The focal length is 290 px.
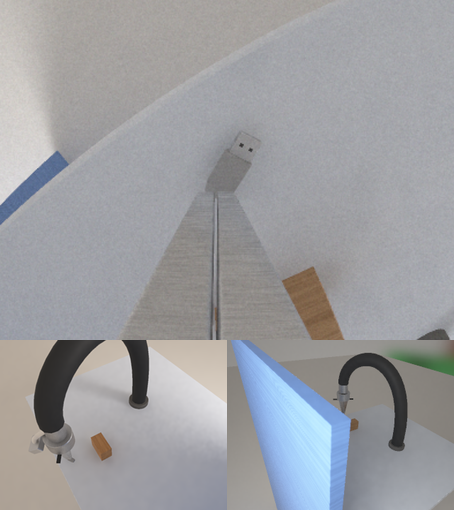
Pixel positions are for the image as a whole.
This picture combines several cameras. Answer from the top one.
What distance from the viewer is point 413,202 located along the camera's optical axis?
17.5 centimetres

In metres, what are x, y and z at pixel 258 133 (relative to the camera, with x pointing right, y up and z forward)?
(0.016, 0.019, 0.146)

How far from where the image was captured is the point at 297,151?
15.3 cm

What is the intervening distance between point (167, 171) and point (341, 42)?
0.113m

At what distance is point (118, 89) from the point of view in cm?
76.9

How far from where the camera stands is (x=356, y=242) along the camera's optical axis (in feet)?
0.608

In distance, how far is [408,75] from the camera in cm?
13.7

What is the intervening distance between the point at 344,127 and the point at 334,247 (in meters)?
0.085

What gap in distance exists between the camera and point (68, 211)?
0.157 metres

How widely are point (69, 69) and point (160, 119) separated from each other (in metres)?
0.772

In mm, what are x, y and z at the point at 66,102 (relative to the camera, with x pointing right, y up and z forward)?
(-480, 208, 766)

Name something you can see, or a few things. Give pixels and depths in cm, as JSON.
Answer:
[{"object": "USB stick", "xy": [234, 164], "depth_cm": 14.2}]

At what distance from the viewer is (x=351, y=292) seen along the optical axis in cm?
21.0

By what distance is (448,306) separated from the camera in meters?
0.253
